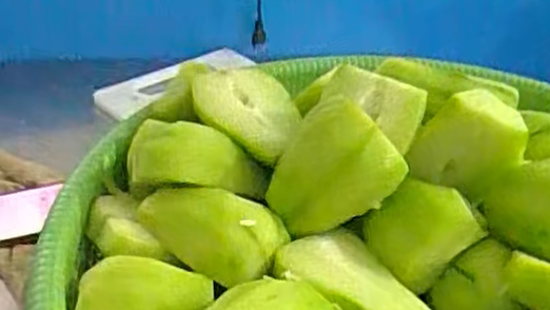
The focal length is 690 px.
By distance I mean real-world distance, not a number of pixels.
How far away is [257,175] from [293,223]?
1.48 inches

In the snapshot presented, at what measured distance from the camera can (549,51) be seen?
1349 mm

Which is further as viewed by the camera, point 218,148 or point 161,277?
point 218,148

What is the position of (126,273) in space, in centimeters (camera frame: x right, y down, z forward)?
(-7.5, 6.0, 34.8)

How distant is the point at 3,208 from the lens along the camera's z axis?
28.93 inches

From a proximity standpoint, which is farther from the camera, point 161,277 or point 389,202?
point 389,202

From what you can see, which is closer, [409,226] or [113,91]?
[409,226]

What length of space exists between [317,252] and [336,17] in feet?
2.664

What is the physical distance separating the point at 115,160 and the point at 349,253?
0.158 m

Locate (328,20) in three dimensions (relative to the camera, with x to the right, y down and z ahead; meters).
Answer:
(0.087, -0.219, 1.158)

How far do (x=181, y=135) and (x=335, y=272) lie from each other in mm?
119

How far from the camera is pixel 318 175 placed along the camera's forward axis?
1.265 feet

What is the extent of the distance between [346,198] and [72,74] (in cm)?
77.4

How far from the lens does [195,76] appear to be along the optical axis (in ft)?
1.562

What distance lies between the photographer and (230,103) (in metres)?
0.460

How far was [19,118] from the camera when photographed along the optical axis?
1095 millimetres

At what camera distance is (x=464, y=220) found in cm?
37.2

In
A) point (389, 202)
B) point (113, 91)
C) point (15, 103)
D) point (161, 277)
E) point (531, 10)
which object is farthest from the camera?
point (531, 10)

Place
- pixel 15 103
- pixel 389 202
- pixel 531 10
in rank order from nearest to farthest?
pixel 389 202
pixel 15 103
pixel 531 10

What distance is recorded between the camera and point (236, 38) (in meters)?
1.178

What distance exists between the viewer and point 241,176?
1.346 ft

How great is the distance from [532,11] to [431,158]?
0.939m

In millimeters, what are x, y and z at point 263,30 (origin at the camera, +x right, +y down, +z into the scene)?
(-18, -196, 1114)
